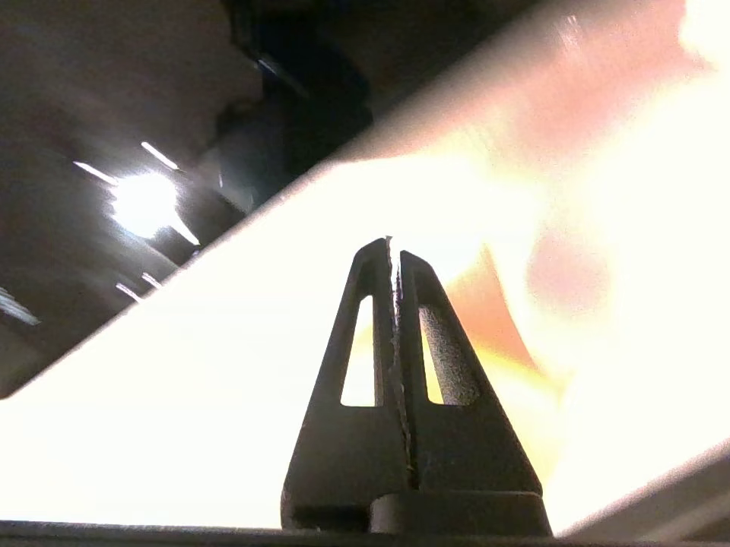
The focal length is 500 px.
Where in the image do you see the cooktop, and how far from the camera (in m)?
(5, 229), 0.184 m

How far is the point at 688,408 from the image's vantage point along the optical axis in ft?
0.966

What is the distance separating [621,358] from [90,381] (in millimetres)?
266

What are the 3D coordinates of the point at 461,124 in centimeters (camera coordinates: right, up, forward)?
(3.9, 6.0, 20.2)

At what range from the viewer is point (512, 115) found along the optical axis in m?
0.204

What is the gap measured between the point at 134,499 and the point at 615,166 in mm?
285

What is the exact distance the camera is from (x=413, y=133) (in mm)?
199

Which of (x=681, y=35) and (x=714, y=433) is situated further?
(x=714, y=433)

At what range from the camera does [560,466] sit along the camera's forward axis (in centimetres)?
29.8

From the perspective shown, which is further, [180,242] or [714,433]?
[714,433]

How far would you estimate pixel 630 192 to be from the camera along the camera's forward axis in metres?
0.226

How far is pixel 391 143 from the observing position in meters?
0.199

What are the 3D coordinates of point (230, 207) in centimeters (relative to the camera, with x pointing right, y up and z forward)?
(-5.4, 2.7, 19.8)

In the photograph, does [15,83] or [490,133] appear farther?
[490,133]

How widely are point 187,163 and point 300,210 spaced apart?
1.88 inches

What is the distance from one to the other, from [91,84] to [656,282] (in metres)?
0.262

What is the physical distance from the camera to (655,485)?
12.67 inches

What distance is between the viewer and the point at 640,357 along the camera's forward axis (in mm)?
269
